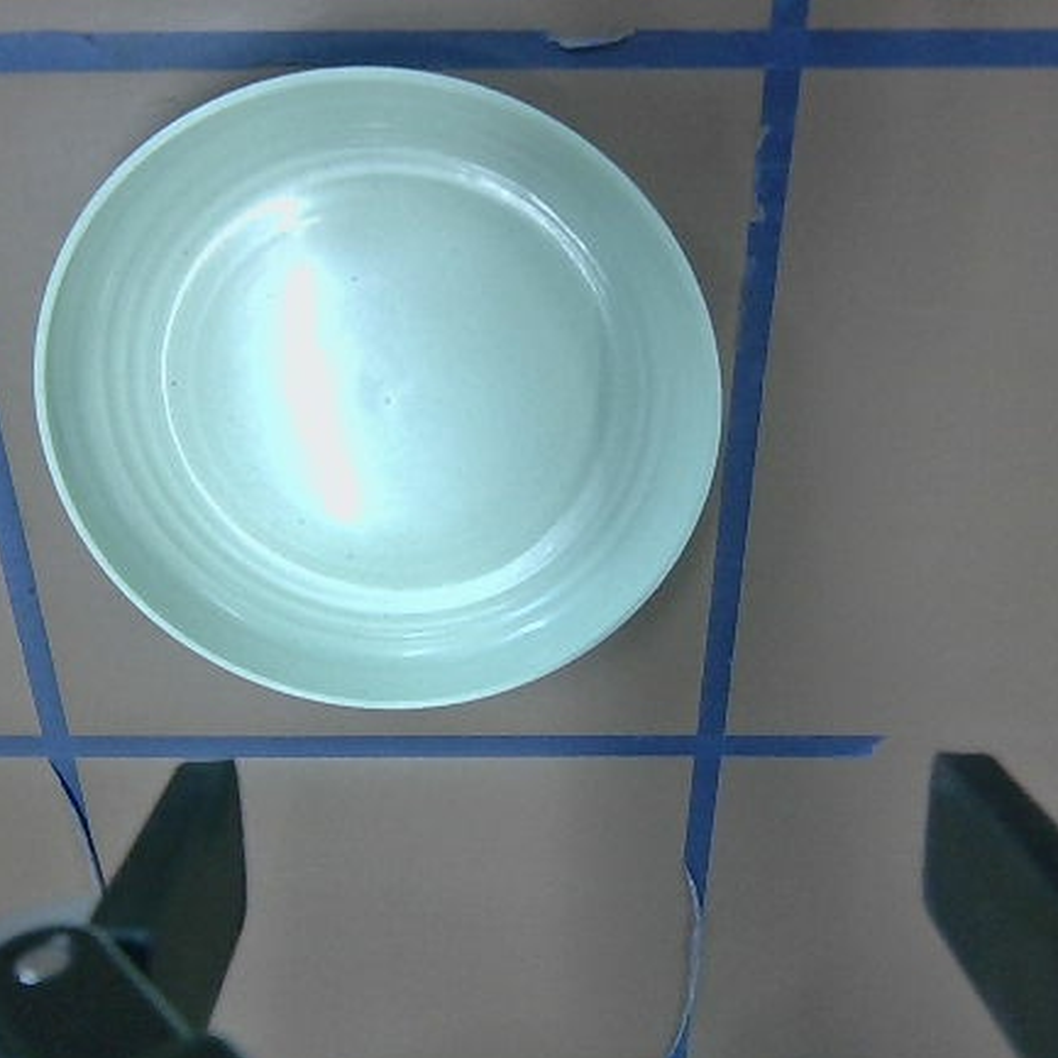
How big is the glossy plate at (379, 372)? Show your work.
Actual span ≈ 19.2 cm
Edge pixels: (37, 388), (719, 388)
Span in pixels = 719 − 37 = 682 px
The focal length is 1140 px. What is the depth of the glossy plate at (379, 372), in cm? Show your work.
Distance from the camera = focal length × actual span ÷ span in pixels = 1140 × 19.2 ÷ 682 = 32.1 cm
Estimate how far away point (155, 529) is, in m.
0.35
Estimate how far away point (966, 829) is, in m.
0.13
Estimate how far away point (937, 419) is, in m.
0.35
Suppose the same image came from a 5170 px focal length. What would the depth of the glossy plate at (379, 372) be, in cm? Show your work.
Distance from the camera = focal length × actual span ÷ span in pixels = 5170 × 19.2 ÷ 682 = 145.5 cm
